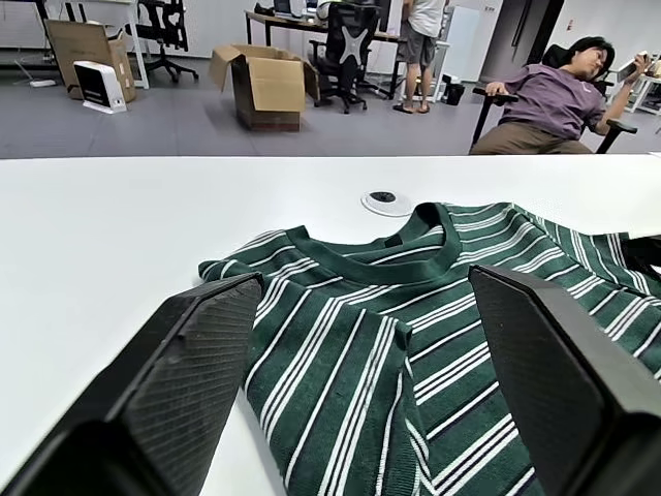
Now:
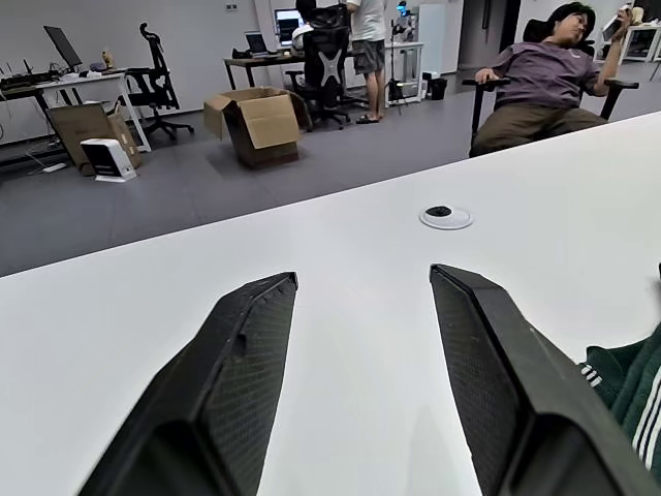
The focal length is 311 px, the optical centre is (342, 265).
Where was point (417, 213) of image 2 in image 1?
[361, 194]
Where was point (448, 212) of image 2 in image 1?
[392, 199]
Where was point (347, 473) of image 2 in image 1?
hidden
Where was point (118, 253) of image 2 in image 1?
[31, 164]
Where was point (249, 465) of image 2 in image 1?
on the gripper
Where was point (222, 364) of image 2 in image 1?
on the gripper
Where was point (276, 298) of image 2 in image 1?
on the gripper
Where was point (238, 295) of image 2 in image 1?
on the gripper
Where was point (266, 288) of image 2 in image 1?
on the gripper
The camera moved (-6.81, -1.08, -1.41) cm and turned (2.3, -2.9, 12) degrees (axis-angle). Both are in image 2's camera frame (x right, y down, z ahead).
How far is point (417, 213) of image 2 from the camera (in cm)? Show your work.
Match in image 1: (361, 194)
Lens distortion: small
Corrected for the turn = (361, 194) rotated by (-2.3, 2.9, -12) degrees = (363, 203)
Disparity in x = 363 − 417 = -54 px
Pixels from centre = 363 − 342 = 21 px
Depth = (focal length × move right − pixels from centre × move ahead) / disparity = (311 × (-6.81) − 21 × (-1.41)) / (-54) = (-2117.91 − (-29.61)) / (-54) = -2088.3 / (-54) = 38.7 cm
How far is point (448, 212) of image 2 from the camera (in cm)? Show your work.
Match in image 1: (392, 199)
Lens distortion: small
Corrected for the turn = (392, 199) rotated by (-2.3, 2.9, -12) degrees = (394, 201)
Disparity in x = 394 − 448 = -54 px
Pixels from centre = 394 − 342 = 52 px
Depth = (focal length × move right − pixels from centre × move ahead) / disparity = (311 × (-6.81) − 52 × (-1.41)) / (-54) = (-2117.91 − (-73.32)) / (-54) = -2044.59 / (-54) = 37.9 cm
